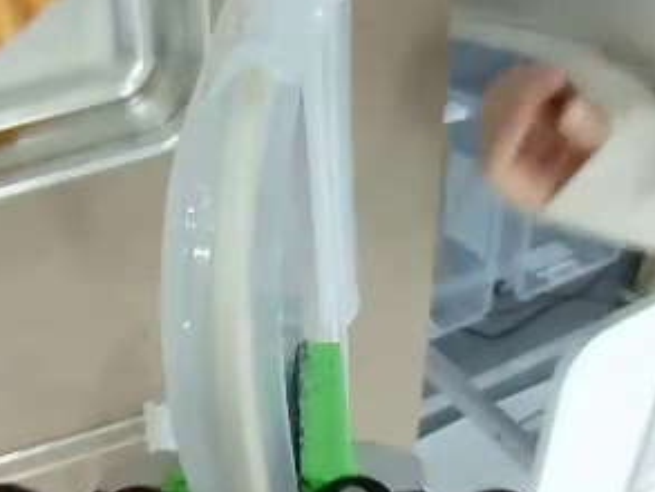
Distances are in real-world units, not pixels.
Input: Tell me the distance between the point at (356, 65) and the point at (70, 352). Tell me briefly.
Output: About 9.0 in apart.
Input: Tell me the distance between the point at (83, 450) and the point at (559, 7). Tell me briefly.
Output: About 15.8 in apart.
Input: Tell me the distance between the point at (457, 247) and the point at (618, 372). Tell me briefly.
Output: About 40.4 in apart.
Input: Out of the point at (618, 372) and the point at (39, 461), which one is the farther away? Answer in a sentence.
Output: The point at (618, 372) sits farther back.
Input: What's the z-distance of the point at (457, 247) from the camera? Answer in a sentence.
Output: I'd estimate 71.0 in.
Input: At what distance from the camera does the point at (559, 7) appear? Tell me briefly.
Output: About 19.0 in.
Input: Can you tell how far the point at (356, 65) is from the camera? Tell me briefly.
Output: Approximately 18.0 in.
